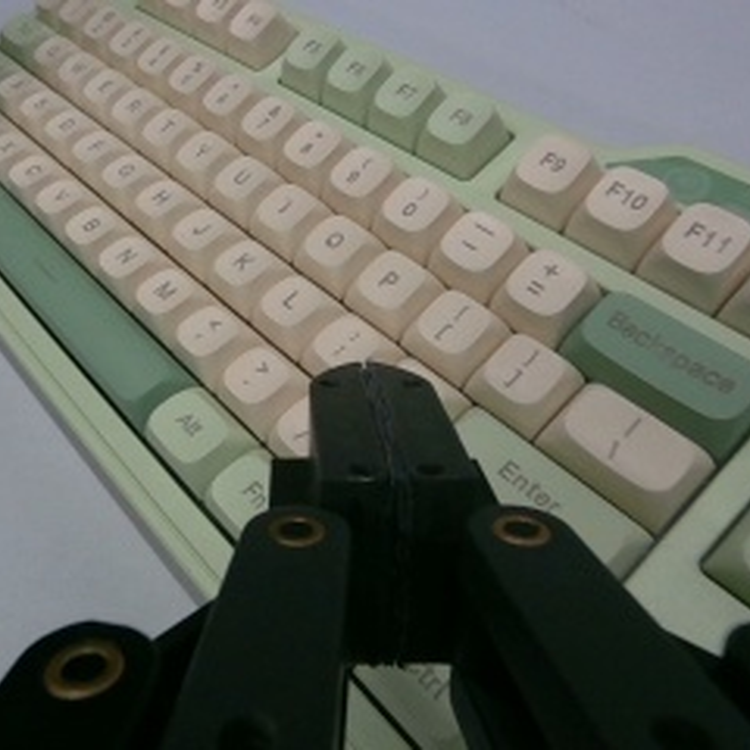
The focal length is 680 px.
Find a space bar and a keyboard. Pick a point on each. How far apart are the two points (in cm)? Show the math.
Space bar: at (114, 351), depth ≈ 16.7 cm
Keyboard: at (226, 207), depth ≈ 18.7 cm
Difference in the image plane ≈ 4.7 cm
Depth difference = 18.7 - 16.7 = 2.0 cm
Distance = sqrt(difference in the image plane^2 + depth difference^2) = sqrt(4.7^2 + 2.0^2) = 5.1 cm
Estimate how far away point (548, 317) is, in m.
0.14
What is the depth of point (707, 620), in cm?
11.3
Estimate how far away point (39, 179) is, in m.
0.21
